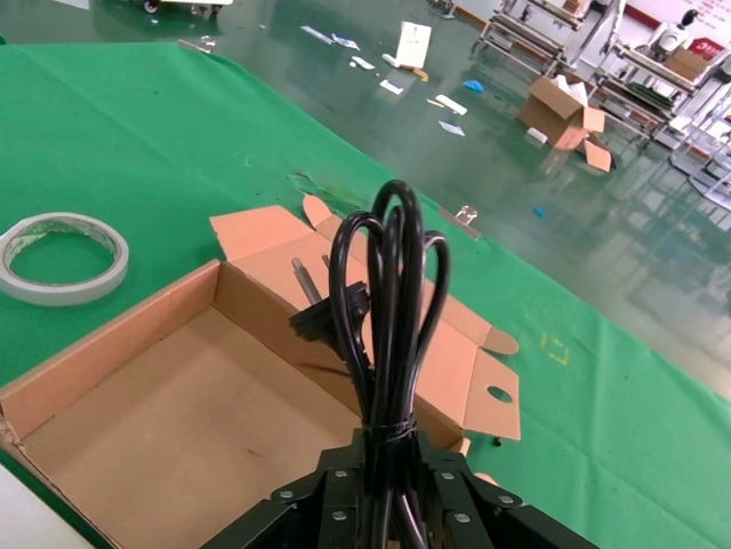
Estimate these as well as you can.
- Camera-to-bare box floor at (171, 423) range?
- 30.6 cm
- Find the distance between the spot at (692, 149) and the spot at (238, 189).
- 604.9 cm
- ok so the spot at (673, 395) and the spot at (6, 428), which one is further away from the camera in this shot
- the spot at (673, 395)
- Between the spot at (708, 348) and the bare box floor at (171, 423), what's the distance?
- 295.1 cm
